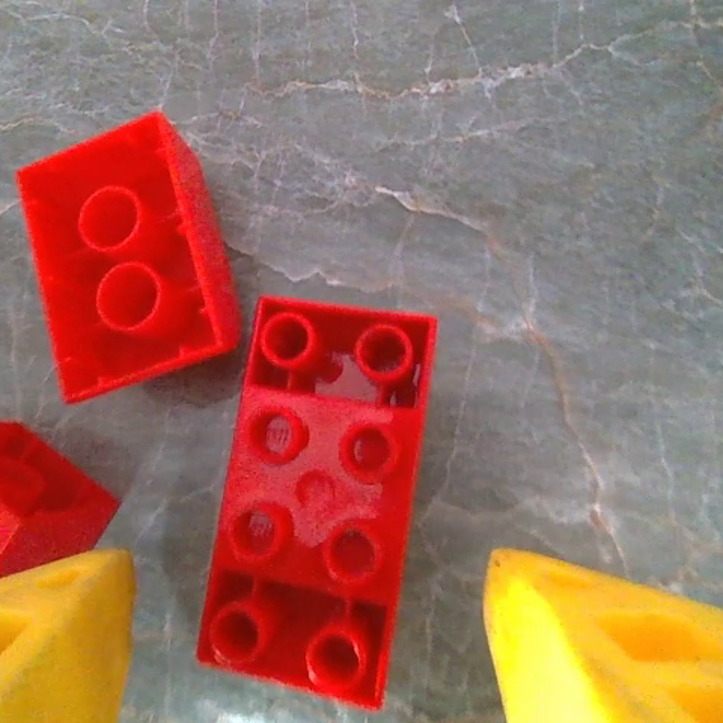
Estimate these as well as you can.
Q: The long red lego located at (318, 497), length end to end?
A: 62 mm
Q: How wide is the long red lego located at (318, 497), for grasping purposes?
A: 31 mm
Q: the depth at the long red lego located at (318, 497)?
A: 96 mm
